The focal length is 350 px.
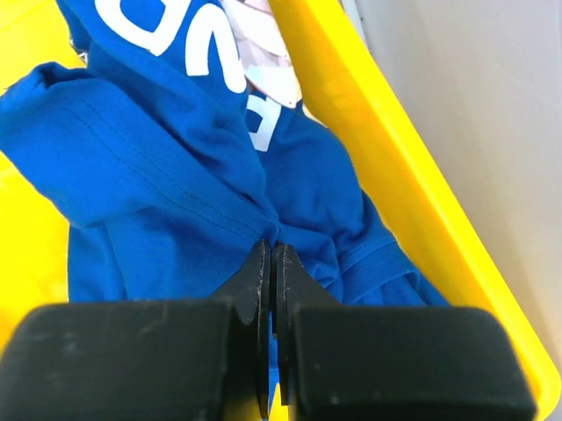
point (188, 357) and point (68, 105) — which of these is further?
point (68, 105)

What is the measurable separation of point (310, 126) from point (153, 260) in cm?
9.1

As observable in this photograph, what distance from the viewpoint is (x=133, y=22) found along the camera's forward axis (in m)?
0.118

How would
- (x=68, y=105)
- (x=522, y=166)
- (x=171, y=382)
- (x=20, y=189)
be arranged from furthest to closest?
(x=20, y=189), (x=522, y=166), (x=68, y=105), (x=171, y=382)

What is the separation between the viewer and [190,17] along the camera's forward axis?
0.124 m

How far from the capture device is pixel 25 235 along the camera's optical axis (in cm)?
18.4

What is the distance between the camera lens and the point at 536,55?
13.4 cm

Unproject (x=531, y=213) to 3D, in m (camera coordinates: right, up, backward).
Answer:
(0.120, -0.002, -0.164)

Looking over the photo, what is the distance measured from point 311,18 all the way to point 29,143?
0.119m

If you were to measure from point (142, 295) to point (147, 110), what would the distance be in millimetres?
77

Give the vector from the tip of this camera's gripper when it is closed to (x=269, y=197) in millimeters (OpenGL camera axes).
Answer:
(-3, 24, -11)

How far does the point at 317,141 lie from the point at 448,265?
0.096m

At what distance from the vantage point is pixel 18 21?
17.2cm

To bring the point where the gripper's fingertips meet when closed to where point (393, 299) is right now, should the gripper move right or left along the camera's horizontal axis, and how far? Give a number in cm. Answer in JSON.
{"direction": "right", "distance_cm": 5.9}

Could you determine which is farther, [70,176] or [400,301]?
[400,301]

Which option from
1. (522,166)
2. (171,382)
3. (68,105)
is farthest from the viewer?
(522,166)

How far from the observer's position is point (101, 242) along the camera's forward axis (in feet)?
0.539

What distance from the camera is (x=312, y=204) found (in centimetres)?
16.5

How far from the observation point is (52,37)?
0.175 m

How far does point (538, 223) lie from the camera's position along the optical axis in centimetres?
16.2

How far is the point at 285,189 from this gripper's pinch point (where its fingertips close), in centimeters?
3.1

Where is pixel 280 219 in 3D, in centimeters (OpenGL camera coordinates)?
(-0.1, -0.5, -16.3)

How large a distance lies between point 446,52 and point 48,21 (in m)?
0.205

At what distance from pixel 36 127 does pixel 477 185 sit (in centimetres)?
21.0

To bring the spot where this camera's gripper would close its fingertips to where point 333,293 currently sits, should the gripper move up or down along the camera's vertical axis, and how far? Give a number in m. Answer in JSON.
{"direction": "down", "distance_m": 0.022}

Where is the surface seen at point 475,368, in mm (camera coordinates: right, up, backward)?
(17, -14, -31)

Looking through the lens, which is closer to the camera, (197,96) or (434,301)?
(197,96)
